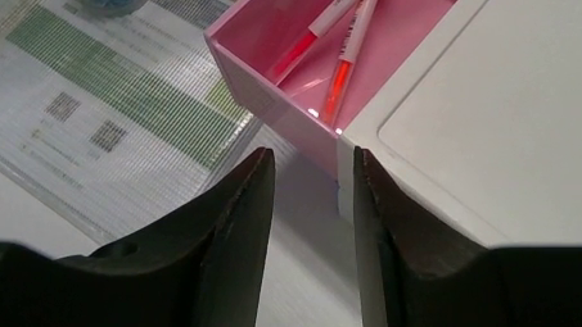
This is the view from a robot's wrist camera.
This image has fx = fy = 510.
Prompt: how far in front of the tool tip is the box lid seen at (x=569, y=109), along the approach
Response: approx. 0.046 metres

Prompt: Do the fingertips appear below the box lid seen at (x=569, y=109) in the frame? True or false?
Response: true

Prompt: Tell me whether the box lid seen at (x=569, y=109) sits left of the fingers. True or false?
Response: false

